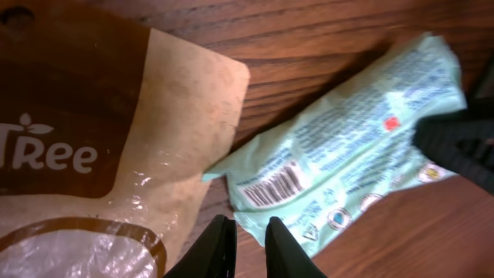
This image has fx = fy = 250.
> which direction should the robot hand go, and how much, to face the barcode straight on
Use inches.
0.6 inches right; 0.1 inches up
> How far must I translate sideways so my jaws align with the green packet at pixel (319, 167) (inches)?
1.3 inches right
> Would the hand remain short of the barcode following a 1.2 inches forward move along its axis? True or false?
false
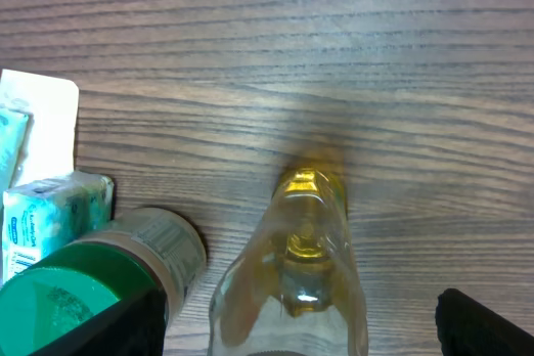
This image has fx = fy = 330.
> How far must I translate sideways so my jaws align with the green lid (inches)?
3.5 inches left
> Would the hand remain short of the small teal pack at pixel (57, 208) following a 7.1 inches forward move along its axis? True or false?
false
